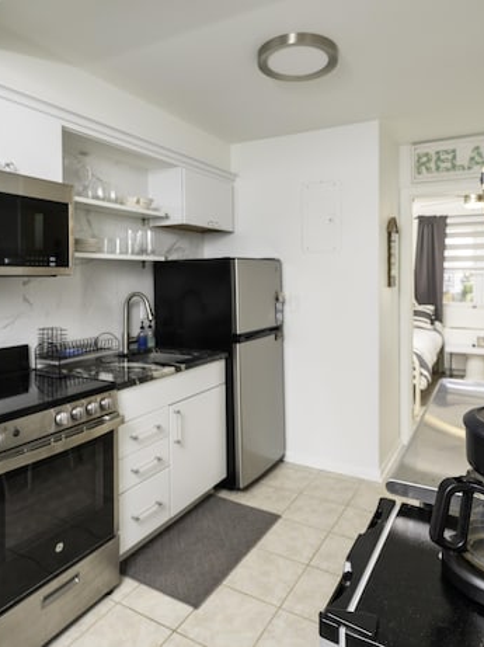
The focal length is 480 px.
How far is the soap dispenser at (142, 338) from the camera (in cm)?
319.1
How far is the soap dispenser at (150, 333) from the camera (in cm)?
325.2
